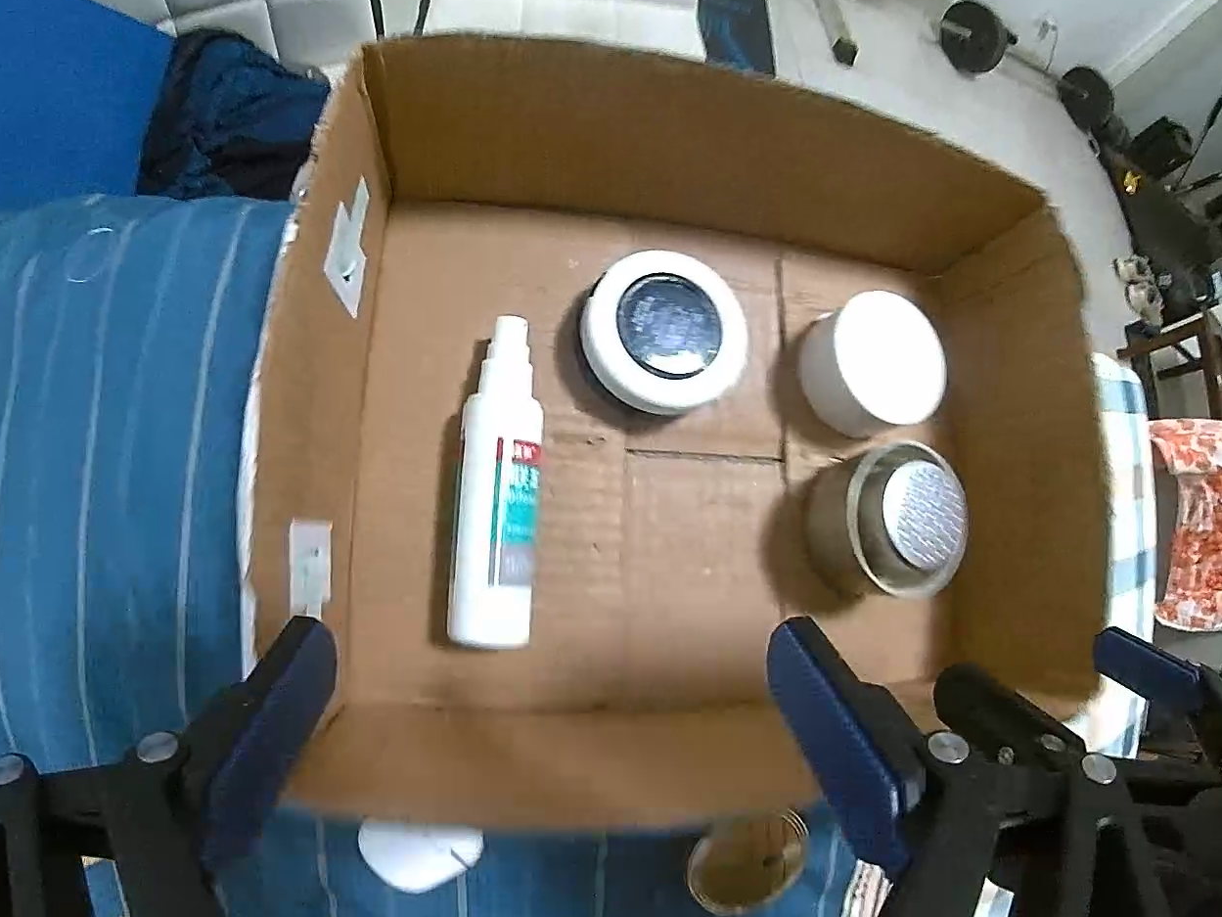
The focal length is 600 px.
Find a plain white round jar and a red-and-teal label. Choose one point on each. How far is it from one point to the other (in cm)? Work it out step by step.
Plain white round jar: at (874, 360), depth ≈ 25.8 cm
Red-and-teal label: at (506, 485), depth ≈ 23.8 cm
Offset across the image ≈ 18.3 cm
Depth offset = 25.8 - 23.8 = 2.0 cm
Straight-line distance = √(offset across the image² + depth offset²) = √(18.3² + 2.0²) = 18.4 cm
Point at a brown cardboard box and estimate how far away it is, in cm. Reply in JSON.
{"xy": [641, 114], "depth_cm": 22.1}
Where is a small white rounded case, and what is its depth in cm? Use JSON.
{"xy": [422, 857], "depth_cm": 23.3}
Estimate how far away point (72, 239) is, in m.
0.250
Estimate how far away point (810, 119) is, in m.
0.210
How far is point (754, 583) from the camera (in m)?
0.278
